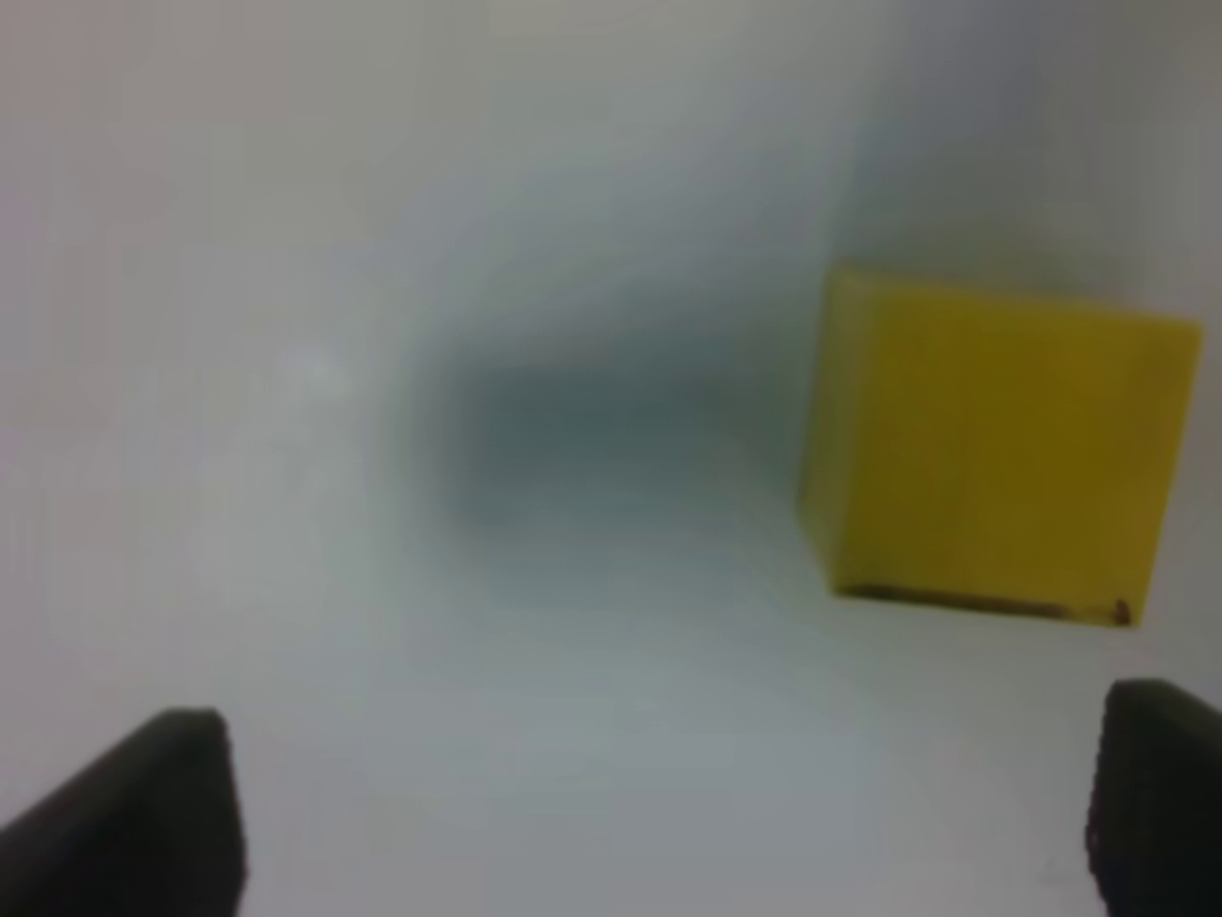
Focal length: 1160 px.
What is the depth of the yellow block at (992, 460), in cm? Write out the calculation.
Actual span ≈ 3.8 cm
Endpoints: (972, 608), (1016, 294)
Span in pixels = √((1016 - 972)² + (608 - 294)²) = 317 px
Distance = focal length · actual span / span in pixels = 1160 · 3.8 / 317 = 13.9 cm
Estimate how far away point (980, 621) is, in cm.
18.9
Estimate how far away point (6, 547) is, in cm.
19.0
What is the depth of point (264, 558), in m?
0.19
